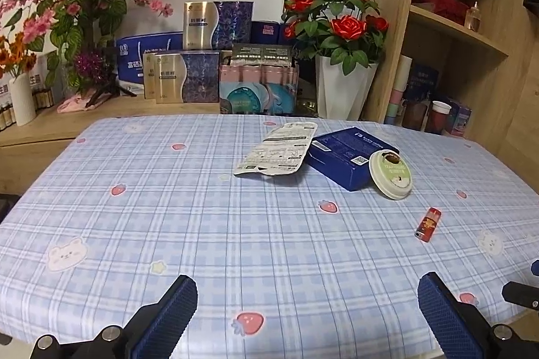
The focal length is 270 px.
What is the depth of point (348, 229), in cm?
35.8
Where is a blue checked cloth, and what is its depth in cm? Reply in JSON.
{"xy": [306, 289], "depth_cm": 27.3}
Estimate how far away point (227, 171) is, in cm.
43.2
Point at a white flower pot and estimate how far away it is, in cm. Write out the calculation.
Pixel: (340, 94)
Edges: (317, 86), (368, 93)
Span in the image = sqrt((368 - 317)^2 + (93 - 86)^2) = 51 px
Actual span: about 14.0 cm
Distance from the camera = focal length * actual span / span in the image = 270 * 14.0 / 51 = 74.1 cm
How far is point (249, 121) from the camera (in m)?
0.620
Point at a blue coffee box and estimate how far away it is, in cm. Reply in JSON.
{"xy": [340, 155], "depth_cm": 45.1}
